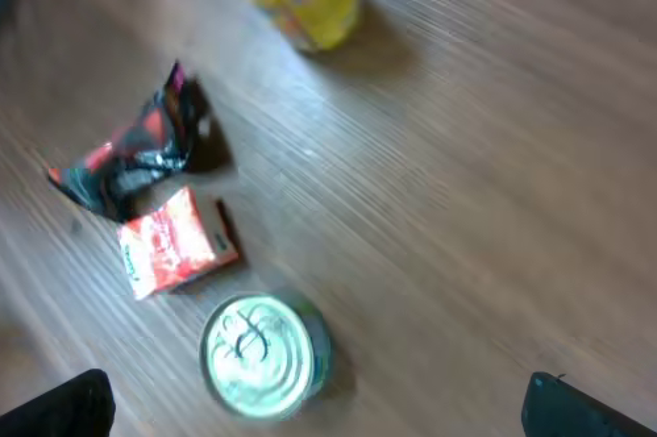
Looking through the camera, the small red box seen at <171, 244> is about twenty-eight centimetres away.
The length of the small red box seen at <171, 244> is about eight centimetres.
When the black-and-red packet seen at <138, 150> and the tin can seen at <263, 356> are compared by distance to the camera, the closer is the tin can.
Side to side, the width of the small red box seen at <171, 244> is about five centimetres.
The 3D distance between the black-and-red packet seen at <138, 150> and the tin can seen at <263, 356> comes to seventeen centimetres.
